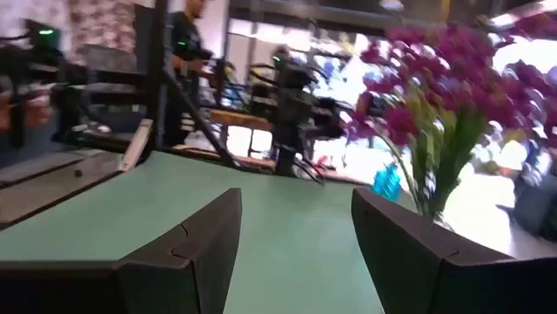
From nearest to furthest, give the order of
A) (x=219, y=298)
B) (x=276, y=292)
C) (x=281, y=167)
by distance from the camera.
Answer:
1. (x=219, y=298)
2. (x=276, y=292)
3. (x=281, y=167)

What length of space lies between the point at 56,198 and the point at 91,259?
0.218 m

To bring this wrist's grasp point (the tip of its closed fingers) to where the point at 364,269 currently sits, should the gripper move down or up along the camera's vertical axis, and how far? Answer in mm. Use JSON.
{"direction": "down", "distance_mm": 166}

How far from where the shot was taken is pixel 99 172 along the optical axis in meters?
0.661

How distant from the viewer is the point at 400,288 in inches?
2.98

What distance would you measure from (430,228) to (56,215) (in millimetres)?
553

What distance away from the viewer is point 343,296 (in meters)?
0.383

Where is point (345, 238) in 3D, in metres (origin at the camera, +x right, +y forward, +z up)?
(0.131, 0.546, -0.163)

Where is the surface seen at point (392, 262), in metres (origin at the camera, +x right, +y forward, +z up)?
(0.032, 0.079, -0.030)

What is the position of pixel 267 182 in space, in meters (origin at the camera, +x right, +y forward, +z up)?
(-0.027, 0.786, -0.079)

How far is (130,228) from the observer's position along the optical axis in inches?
17.88

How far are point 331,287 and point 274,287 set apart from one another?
82mm

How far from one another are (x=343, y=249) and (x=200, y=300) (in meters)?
0.479

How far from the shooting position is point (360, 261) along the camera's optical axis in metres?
0.475

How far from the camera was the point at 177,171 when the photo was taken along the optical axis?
75.2 centimetres

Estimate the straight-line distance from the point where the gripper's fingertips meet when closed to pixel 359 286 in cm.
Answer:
36.3

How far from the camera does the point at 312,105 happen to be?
0.612m

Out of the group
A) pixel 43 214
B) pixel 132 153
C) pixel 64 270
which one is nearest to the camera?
pixel 64 270

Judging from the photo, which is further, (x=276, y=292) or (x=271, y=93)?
(x=271, y=93)

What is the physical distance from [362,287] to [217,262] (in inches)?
15.70

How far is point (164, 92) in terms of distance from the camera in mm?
721

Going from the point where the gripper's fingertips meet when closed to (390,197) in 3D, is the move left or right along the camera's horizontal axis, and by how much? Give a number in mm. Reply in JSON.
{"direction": "right", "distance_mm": 208}

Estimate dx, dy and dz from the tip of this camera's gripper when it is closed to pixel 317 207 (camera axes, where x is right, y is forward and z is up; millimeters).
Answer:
(84, 567, -108)

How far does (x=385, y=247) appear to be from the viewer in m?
0.082

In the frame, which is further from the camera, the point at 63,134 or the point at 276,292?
the point at 63,134

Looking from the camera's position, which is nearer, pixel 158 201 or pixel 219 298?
pixel 219 298

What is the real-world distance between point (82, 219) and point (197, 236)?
0.493 meters
